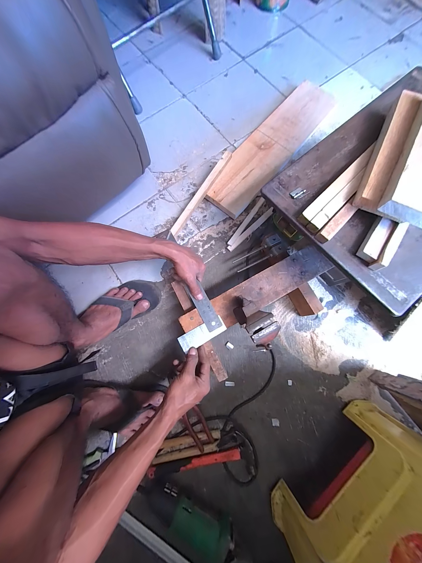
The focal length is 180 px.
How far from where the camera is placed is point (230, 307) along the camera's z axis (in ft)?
1.442

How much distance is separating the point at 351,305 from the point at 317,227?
35.5 centimetres

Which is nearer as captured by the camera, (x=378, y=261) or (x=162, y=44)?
(x=378, y=261)

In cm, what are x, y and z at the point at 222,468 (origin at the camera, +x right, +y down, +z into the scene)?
(2.9, 48.0, 46.3)

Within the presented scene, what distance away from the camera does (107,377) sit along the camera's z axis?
1.712 ft

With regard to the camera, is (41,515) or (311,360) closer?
(41,515)

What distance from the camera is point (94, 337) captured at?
47.3 cm

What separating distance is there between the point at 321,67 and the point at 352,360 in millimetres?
1076

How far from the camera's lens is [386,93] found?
1.319 ft

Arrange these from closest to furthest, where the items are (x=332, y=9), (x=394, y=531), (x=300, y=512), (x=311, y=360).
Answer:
(x=394, y=531) → (x=300, y=512) → (x=311, y=360) → (x=332, y=9)

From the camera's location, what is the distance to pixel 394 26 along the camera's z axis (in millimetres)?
764

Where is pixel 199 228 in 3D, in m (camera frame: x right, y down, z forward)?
(-0.038, -0.175, 0.596)

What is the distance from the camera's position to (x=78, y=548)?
0.235 metres

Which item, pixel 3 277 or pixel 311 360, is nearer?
pixel 3 277

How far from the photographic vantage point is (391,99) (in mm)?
395

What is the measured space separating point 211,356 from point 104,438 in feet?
1.256

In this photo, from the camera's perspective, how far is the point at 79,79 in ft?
1.020

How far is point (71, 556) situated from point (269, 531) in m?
0.444

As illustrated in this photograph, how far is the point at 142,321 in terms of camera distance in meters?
0.552

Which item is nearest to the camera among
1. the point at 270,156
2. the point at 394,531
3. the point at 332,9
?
the point at 394,531

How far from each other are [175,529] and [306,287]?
2.108 ft

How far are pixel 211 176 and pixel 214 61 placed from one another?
62.9 centimetres

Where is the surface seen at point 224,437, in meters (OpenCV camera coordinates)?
(0.035, 0.398, 0.459)
